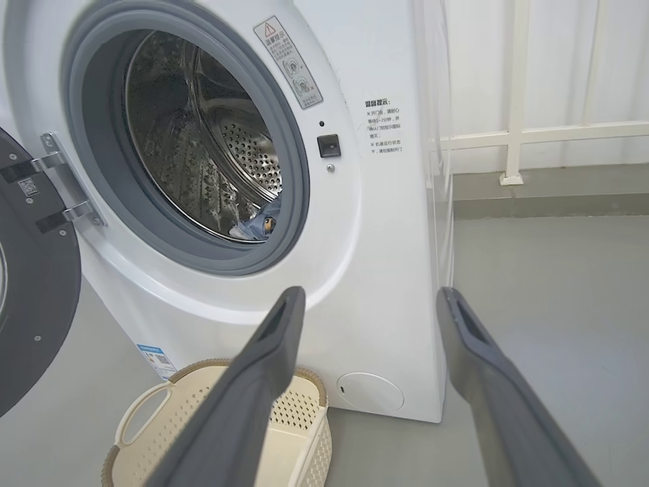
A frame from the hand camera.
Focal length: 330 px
From this vantage point, how far off is the surface at (78, 204)?
A) 100 cm
B) 46 cm
Answer: B
From this vantage point, how far off is the surface at (263, 86)?
A) 16 cm
B) 31 cm
Answer: B
From this vantage point, how far off is the surface at (395, 280)?
A) 35 cm
B) 169 cm
C) 77 cm
Answer: A
From this vantage point, how far off is the surface at (92, 127)?
A) 42 cm
B) 19 cm
Answer: A
From this vantage point, how far off is the surface at (576, 358)?
A) 9 cm
B) 52 cm
C) 29 cm
D) 16 cm
Answer: B
From this vantage point, how far off is the surface at (622, 151)?
A) 44 cm
B) 91 cm
Answer: B
Estimate the camera's range to the surface at (614, 456).
A) 38 cm
B) 113 cm
C) 79 cm
D) 55 cm
Answer: A
The surface at (263, 86) from the surface at (78, 204), distance?
A) 49 cm
B) 33 cm
Answer: B
